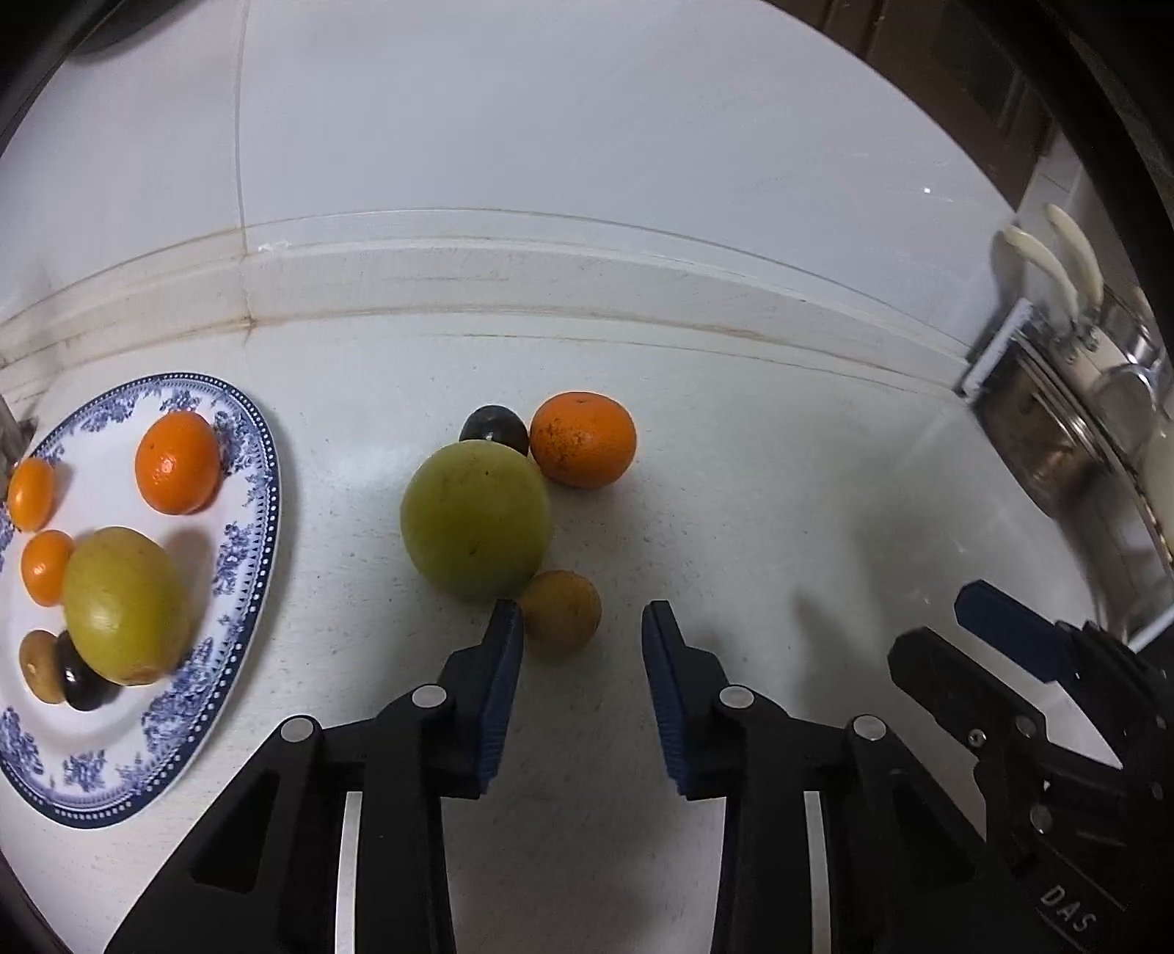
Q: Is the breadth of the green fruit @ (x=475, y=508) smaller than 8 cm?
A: Yep
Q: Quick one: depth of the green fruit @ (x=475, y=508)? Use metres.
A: 0.121 m from the camera.
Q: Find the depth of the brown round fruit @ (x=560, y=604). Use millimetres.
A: I'd estimate 128 mm.
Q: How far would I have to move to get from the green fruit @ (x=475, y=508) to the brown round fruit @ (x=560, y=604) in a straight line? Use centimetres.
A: roughly 3.7 cm
